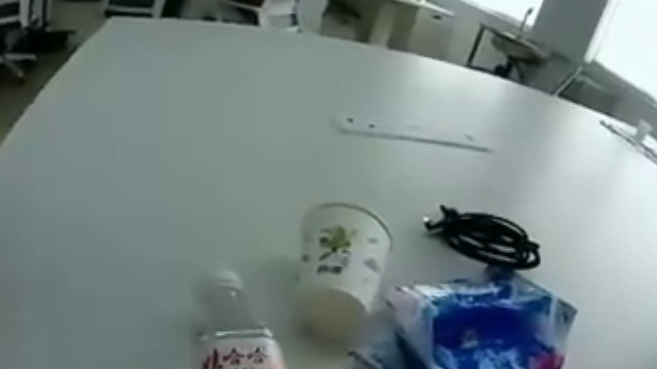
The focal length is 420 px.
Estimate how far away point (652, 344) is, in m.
0.391
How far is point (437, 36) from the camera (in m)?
3.393
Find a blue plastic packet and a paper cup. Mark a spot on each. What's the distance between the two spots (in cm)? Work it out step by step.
Blue plastic packet: at (490, 338), depth ≈ 30.2 cm
Paper cup: at (344, 235), depth ≈ 29.3 cm
Difference in the image plane ≈ 13.6 cm
Depth difference = 30.2 - 29.3 = 0.9 cm
Distance = √(difference in the image plane² + depth difference²) = √(13.6² + 0.9²) = 13.6 cm
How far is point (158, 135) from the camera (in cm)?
43.7
